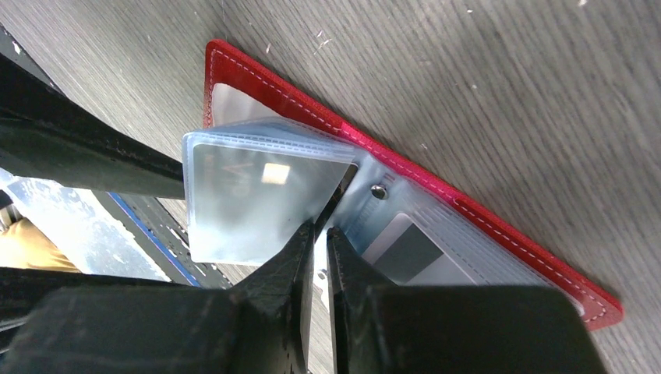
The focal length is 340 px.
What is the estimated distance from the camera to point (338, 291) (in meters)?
0.08

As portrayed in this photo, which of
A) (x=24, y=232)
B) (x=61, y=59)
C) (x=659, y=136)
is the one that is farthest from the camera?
(x=24, y=232)

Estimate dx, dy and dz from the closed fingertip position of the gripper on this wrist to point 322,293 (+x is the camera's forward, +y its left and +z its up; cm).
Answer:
(4.4, -0.1, -4.0)

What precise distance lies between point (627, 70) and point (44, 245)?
2.911ft

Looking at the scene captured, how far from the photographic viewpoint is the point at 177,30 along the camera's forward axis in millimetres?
131

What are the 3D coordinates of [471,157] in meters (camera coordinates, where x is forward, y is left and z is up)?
(0.097, -0.042, 0.010)

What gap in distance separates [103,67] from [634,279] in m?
0.24

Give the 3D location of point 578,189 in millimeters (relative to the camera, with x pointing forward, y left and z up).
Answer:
(86, -65, 0)

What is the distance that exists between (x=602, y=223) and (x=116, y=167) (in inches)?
5.62

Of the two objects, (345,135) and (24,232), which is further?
(24,232)

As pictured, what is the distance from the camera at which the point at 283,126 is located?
4.51 inches

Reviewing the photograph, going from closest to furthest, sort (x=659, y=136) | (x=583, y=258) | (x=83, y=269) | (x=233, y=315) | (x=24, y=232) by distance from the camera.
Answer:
(x=233, y=315) < (x=659, y=136) < (x=583, y=258) < (x=83, y=269) < (x=24, y=232)

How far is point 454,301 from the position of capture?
0.111ft

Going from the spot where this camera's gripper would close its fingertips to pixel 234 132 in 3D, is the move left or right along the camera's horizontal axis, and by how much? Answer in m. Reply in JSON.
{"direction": "left", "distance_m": 0.025}

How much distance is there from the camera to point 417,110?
9.8 centimetres

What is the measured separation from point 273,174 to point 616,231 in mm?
99

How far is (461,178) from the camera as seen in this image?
103 millimetres

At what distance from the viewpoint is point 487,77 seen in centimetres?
8.3

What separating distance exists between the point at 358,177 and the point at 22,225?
828 mm

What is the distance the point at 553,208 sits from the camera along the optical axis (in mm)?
93

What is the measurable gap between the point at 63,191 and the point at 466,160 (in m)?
0.42

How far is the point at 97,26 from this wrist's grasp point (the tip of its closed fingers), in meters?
0.14

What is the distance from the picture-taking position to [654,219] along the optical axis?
0.08 meters

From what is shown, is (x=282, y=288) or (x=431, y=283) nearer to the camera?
(x=282, y=288)

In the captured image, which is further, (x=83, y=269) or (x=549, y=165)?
(x=83, y=269)

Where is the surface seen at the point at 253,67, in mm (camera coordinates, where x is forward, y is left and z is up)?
(117, 25, 43)

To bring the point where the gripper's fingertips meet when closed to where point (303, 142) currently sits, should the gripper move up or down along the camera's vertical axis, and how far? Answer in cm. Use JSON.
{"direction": "up", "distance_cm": 3.4}
